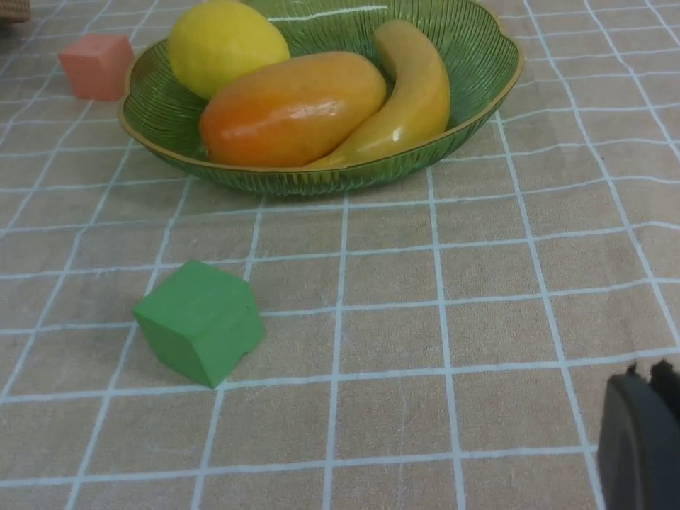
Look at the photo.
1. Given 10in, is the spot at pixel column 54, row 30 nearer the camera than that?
No
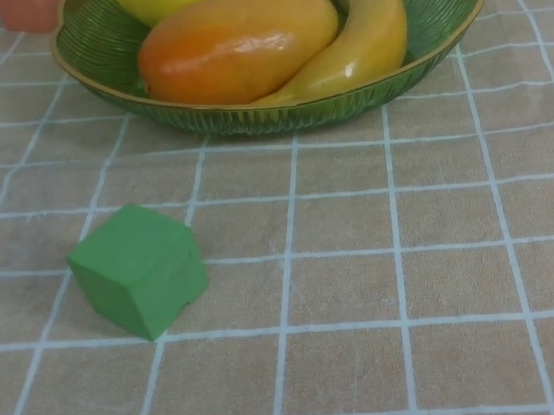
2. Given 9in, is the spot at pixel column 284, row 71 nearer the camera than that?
No
